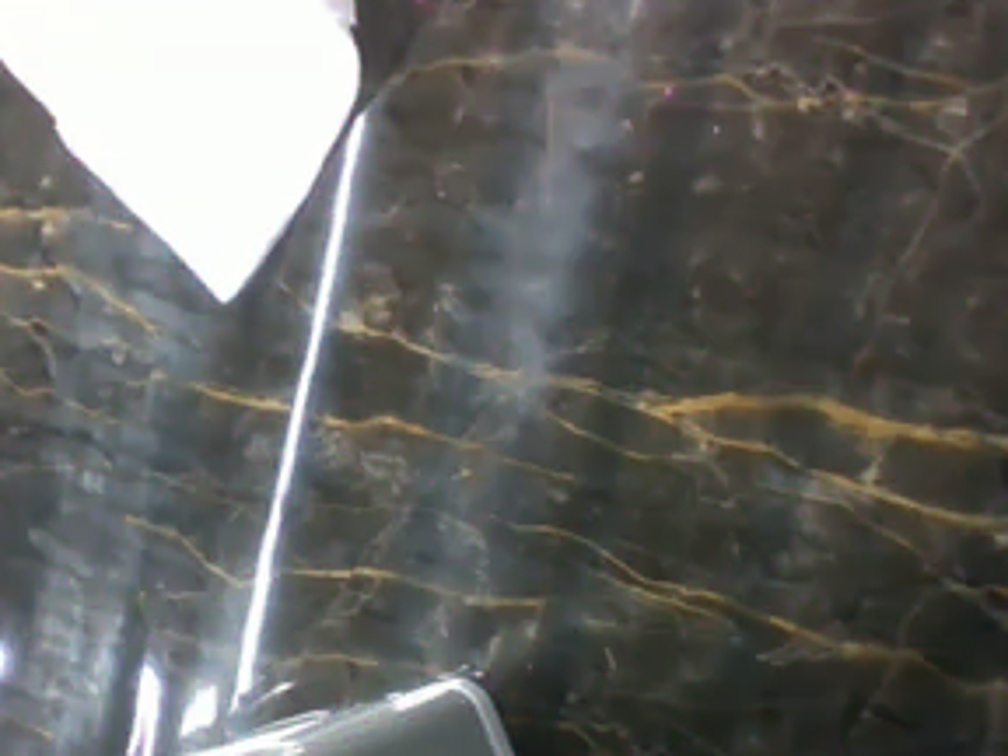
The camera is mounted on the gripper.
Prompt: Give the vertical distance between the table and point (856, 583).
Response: 0.000 metres

